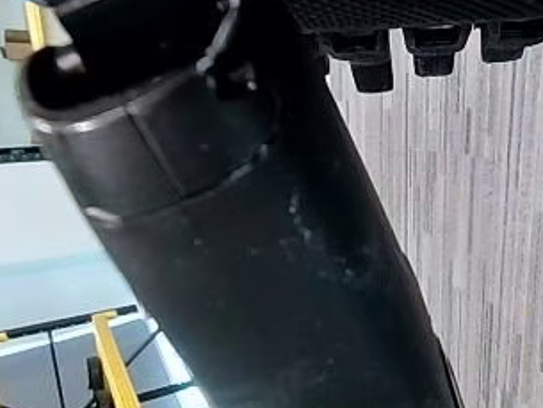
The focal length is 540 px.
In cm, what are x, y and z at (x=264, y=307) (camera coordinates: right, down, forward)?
(-0.1, 1.3, 6.7)

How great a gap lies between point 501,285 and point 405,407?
94.0 centimetres

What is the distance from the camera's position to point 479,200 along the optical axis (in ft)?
3.125

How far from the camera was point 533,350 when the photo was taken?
86.5 centimetres

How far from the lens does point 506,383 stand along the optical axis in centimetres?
93.7

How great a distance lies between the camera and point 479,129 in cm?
93.1

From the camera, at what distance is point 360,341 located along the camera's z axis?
71 mm

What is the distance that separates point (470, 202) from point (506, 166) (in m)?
0.119

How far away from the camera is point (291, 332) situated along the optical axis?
0.226 feet

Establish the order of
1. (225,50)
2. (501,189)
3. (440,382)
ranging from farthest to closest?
1. (501,189)
2. (440,382)
3. (225,50)

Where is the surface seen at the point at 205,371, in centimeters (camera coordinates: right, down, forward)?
(-0.9, 2.2, 7.4)

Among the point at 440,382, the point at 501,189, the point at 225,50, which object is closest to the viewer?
the point at 225,50

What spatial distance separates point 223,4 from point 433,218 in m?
1.092

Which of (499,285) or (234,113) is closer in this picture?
(234,113)

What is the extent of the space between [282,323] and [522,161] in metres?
0.881

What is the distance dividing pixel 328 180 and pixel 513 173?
89.5 cm

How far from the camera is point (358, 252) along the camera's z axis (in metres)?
0.068

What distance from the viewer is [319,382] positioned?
72mm

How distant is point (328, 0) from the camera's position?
0.071m

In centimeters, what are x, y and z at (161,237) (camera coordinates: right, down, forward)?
(-1.2, 0.4, 6.4)

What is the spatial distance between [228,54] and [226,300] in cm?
2.9

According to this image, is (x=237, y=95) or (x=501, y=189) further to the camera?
(x=501, y=189)

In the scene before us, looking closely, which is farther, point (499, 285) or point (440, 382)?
point (499, 285)
